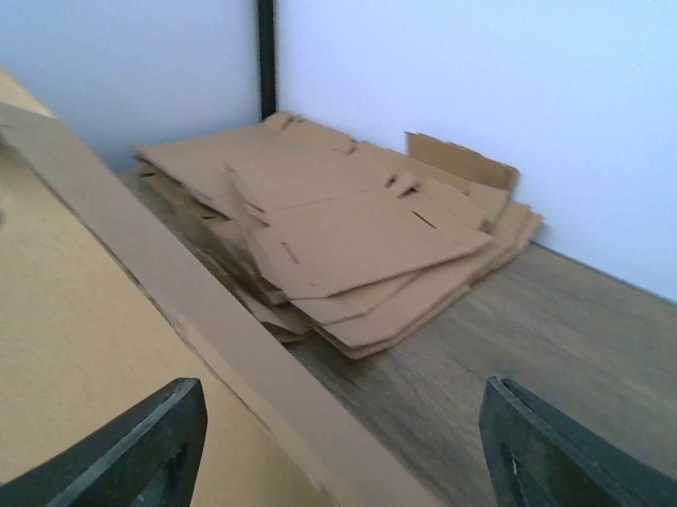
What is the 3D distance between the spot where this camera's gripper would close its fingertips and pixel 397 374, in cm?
28.3

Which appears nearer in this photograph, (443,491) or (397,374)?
(443,491)

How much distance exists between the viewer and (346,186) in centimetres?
62.9

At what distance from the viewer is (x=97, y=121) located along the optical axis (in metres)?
0.678

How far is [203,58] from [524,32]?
21.53 inches

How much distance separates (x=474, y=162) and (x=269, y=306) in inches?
14.77

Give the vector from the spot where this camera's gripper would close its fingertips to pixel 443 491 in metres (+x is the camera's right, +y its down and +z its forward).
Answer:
(0.072, 0.130, 0.187)

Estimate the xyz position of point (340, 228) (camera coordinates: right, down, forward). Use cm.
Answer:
(0.5, -3.2, 53.7)

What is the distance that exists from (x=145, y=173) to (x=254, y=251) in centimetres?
30.1

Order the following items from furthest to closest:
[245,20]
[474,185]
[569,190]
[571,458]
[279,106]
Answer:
1. [279,106]
2. [245,20]
3. [474,185]
4. [569,190]
5. [571,458]

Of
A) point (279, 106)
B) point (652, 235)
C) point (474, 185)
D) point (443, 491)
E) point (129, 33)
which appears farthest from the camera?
point (279, 106)

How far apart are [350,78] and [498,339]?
519 mm

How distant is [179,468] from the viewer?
0.272ft

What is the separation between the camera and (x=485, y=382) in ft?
1.182

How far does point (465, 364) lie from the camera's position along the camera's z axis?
0.376 metres

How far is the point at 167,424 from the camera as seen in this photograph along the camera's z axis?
2.98 inches

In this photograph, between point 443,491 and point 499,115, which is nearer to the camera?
point 443,491

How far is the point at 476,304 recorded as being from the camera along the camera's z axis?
0.448 m

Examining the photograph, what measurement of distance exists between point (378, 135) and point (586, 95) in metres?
0.332

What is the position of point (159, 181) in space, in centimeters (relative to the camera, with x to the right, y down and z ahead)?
(-26.8, -10.9, 62.0)

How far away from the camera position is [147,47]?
26.77 inches

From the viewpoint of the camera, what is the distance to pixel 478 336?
0.408 metres

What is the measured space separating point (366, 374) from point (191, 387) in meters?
0.290

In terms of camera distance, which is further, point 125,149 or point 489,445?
point 125,149

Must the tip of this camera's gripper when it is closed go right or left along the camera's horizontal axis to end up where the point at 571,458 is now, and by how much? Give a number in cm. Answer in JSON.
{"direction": "right", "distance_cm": 3.3}

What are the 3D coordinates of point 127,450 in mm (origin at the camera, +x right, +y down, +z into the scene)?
(-32, 30, 63)

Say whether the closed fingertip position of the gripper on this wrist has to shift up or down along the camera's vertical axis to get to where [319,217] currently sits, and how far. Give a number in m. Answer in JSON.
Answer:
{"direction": "up", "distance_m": 0.083}
